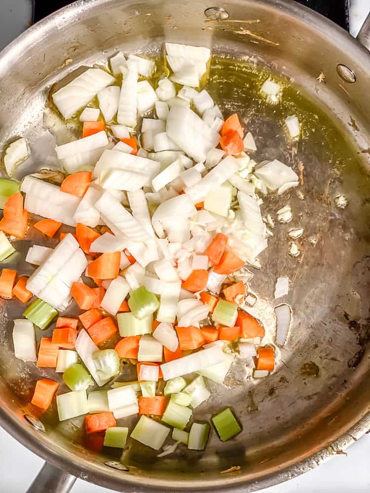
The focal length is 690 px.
The 3D distance between the white onion piece at (129, 98) and point (234, 101) comes to 3.0 inches.
The 3D distance between the green celery piece at (226, 424) and the diced carrot at (216, 248) comes to 4.6 inches.
The 3D distance between the pale celery stalk piece at (150, 433) and point (207, 205) comes to 6.1 inches.
The 3D distance between point (15, 96) and point (27, 148) comes to 1.4 inches.
From the lens, the green celery piece at (226, 424) is about 18.1 inches away.
The camera depth at the pale celery stalk piece at (150, 433) is 17.9 inches.
In camera coordinates, point (207, 205) has a depth of 17.9 inches.
The z-distance from the camera to point (234, 101) is 19.2 inches.
